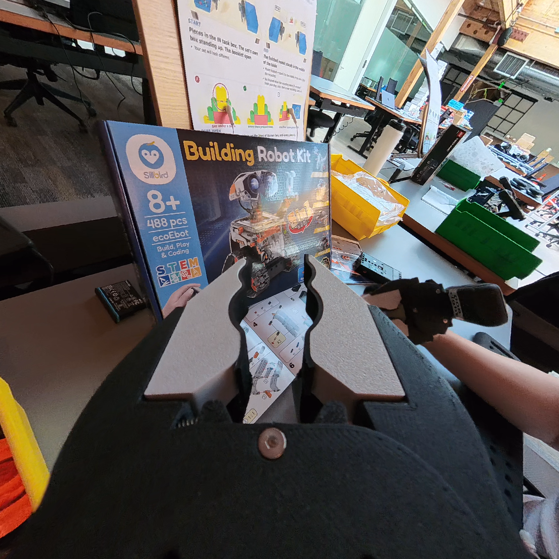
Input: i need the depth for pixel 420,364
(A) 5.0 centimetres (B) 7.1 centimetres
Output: (B) 7.1 centimetres
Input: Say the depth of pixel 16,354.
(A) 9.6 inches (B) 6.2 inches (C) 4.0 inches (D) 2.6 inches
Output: (A) 9.6 inches
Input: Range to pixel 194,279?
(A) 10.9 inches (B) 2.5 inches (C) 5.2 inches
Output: (A) 10.9 inches
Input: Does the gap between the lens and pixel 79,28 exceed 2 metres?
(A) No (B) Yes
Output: (A) No
